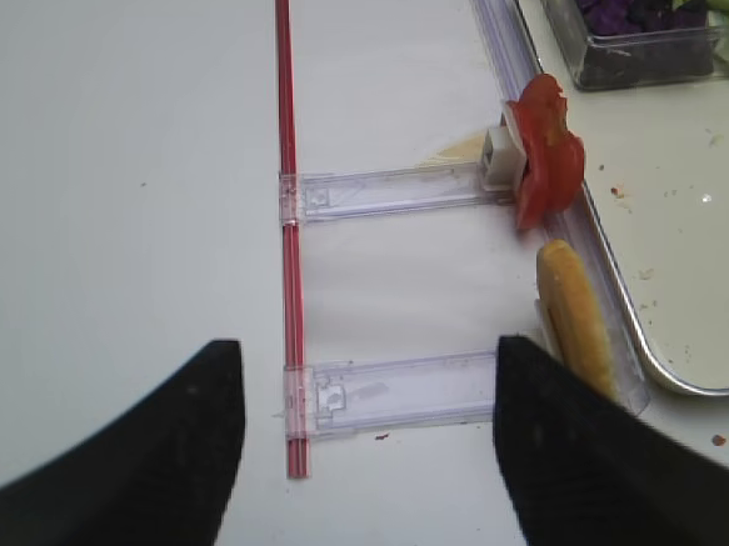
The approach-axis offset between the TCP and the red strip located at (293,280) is 0.235 m.
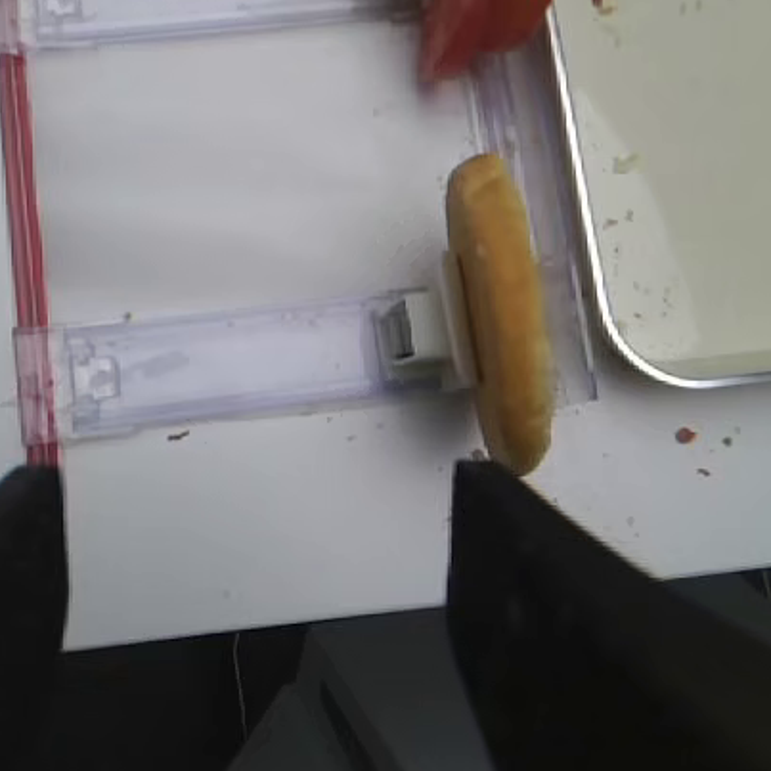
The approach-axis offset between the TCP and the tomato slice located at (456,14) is 0.201 m.
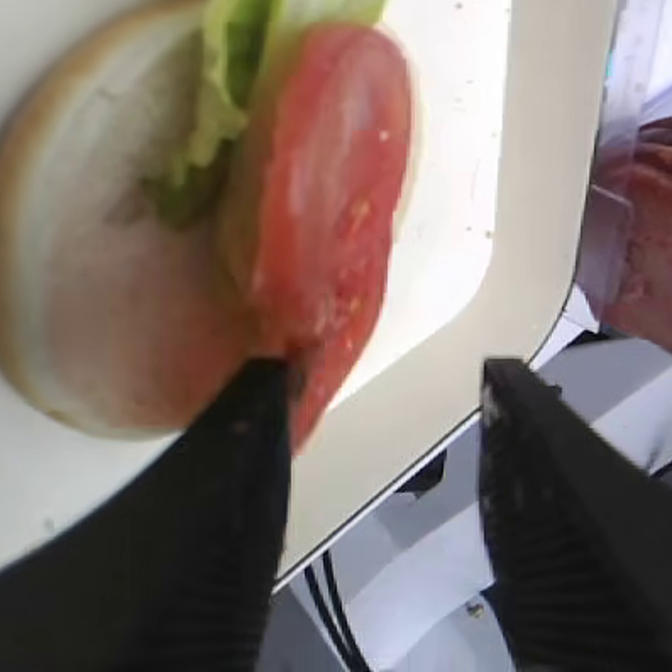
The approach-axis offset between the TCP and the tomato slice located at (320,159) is 0.017 m.
